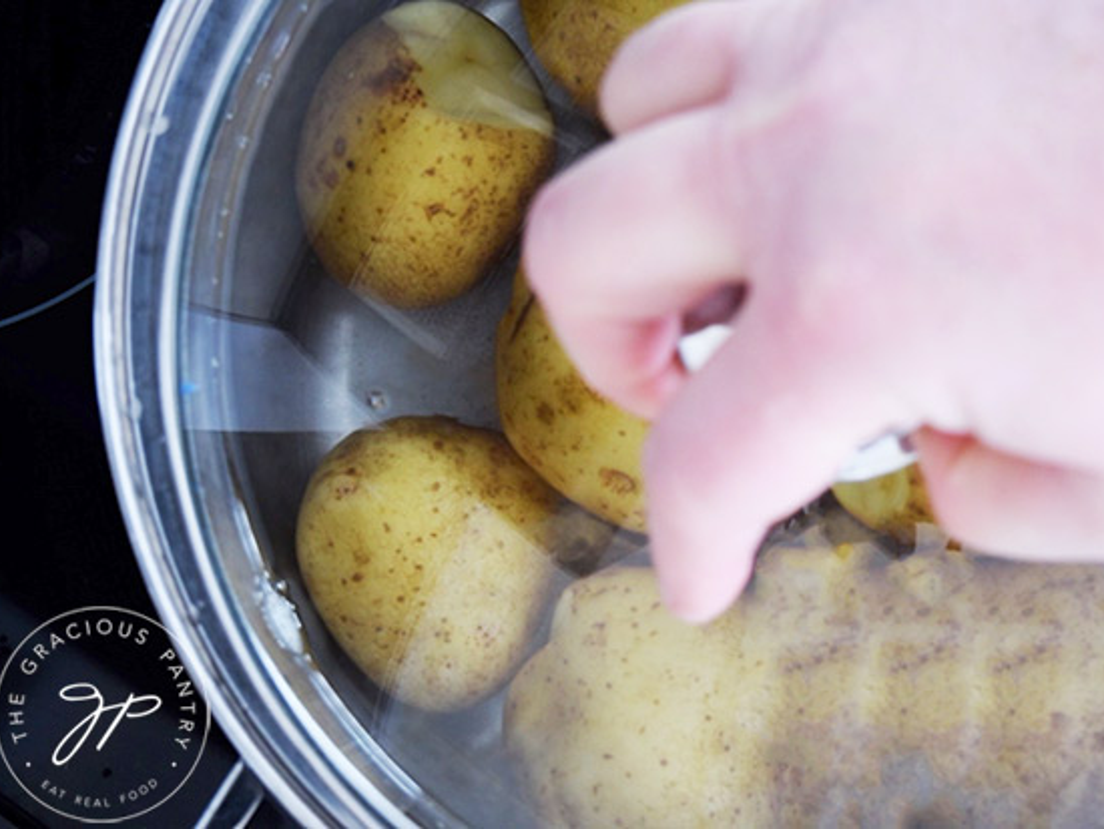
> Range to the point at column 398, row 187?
39.2 centimeters.
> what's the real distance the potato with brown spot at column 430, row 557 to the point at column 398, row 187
7.3 centimeters.
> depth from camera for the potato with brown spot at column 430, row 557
39.8 centimeters.
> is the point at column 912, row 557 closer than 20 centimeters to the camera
No.
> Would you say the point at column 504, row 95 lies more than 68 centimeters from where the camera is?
No.
